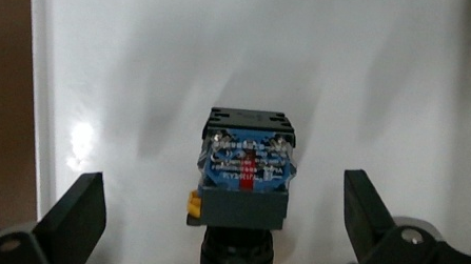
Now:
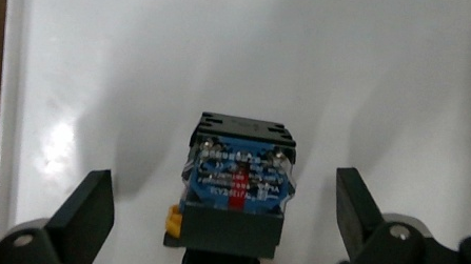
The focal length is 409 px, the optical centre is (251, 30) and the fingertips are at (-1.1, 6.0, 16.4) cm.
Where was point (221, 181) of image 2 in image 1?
[232, 167]
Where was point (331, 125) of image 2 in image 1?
[329, 104]
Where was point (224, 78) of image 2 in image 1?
[228, 75]
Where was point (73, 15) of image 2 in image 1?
[90, 31]
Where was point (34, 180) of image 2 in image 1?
[69, 178]
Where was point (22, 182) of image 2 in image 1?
[59, 180]
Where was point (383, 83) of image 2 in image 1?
[372, 63]
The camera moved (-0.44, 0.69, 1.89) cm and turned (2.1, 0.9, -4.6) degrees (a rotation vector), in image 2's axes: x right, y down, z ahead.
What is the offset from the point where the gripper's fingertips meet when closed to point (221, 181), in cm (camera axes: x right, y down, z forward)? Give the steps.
Same point in image 1: (232, 167)
Lens distortion: small
With the camera's turn undone = (232, 167) rotated by (-2.1, -0.9, 4.6) degrees = (214, 182)
Disparity in x = 214 - 221 = -7 px, too small to triangulate
Depth by eye ≈ 12.9 cm
Right of the camera = (x - centre x) · depth / focal length = (221 - 251) · 12.9 / 409 = -0.9 cm
Down from the camera = (y - centre y) · depth / focal length = (181 - 30) · 12.9 / 409 = 4.8 cm
From the fingertips = (right, down, depth) - fingertips = (-0.9, 4.8, 12.9) - (-1.1, 6.0, 16.4) = (0.2, -1.2, -3.5) cm
If I closed now, would that point be between the fingertips? maybe
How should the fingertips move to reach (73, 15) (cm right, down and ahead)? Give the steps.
Same point in image 1: (90, 31)
Lens distortion: small
With the camera's turn undone = (90, 31) rotated by (-2.1, -0.9, 4.6) degrees = (82, 33)
Disparity in y = 33 - 15 = 18 px
Pixels from centre = 33 - 30 = 3 px
Depth = (focal length · move down - pixels from centre · move ahead) / disparity = (409 · 0.69 - 3 · 1.89) / 18 = (282.21 - 5.67) / 18 = 276.54 / 18 = 15.4 cm
Right of the camera = (x - centre x) · depth / focal length = (73 - 251) · 15.4 / 409 = -6.7 cm
Down from the camera = (y - centre y) · depth / focal length = (15 - 30) · 15.4 / 409 = -0.6 cm
From the fingertips = (right, down, depth) - fingertips = (-6.7, -0.6, 15.4) - (-1.1, 6.0, 16.4) = (-5.6, -6.6, -1.0) cm
If I closed now, would that point be between the fingertips? no
